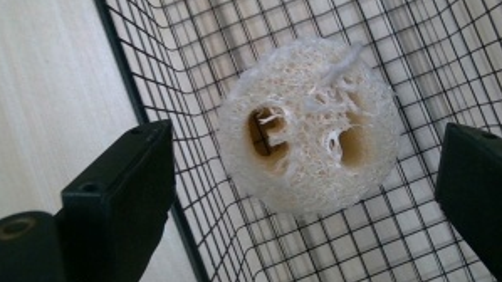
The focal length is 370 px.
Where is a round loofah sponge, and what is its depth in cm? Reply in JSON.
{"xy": [308, 130], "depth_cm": 12.3}
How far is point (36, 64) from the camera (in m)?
0.21
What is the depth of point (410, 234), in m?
0.20
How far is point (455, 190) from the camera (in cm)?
9.1
